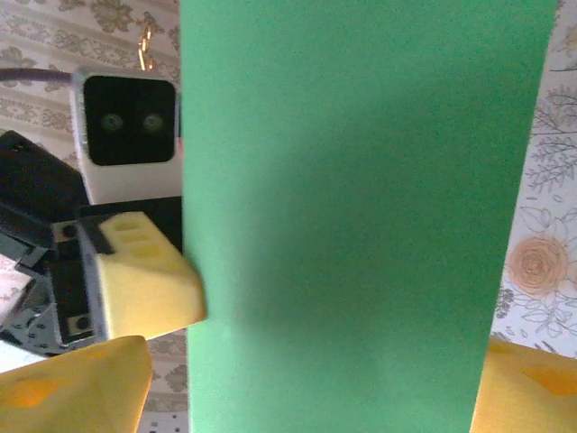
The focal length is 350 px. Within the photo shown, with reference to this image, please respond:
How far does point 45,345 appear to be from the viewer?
0.254 m

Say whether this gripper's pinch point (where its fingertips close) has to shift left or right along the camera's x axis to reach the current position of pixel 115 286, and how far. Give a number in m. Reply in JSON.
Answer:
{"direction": "left", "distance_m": 0.059}

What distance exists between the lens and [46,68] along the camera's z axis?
61.9 cm

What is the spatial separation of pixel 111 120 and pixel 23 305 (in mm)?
178

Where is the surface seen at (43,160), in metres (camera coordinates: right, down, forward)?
(-0.155, -0.035, 0.218)

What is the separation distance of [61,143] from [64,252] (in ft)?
1.935

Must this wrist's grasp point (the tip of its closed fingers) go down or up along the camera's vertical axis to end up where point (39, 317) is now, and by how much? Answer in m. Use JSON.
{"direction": "down", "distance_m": 0.034}

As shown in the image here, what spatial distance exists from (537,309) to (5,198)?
0.337 m

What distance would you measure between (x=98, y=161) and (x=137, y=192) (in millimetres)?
23

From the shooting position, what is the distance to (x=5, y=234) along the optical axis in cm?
21.5

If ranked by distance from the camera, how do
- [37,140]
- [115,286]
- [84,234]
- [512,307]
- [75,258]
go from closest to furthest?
[115,286] < [84,234] < [75,258] < [512,307] < [37,140]

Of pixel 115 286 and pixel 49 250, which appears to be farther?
pixel 49 250

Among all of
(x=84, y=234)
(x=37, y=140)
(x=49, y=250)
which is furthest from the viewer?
(x=37, y=140)

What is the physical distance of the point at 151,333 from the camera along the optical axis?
114 mm

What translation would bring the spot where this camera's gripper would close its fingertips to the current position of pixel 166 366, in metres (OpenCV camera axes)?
(-0.277, 0.297, 0.679)

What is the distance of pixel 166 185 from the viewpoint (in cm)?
18.4

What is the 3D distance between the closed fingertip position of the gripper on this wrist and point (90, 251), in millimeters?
86

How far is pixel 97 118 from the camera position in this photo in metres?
0.157

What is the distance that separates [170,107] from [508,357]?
16.9 cm

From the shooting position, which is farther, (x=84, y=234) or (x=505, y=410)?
(x=84, y=234)

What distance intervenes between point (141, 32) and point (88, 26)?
88 mm

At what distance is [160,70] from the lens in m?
0.670

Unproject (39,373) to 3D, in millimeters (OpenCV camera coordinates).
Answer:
(-52, 32, 72)

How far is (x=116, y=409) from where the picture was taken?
3.04 inches

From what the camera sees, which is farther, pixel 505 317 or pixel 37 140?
pixel 37 140

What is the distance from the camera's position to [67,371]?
7.1 centimetres

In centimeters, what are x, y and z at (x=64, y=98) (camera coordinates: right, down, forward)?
(-41.2, -21.3, 63.3)
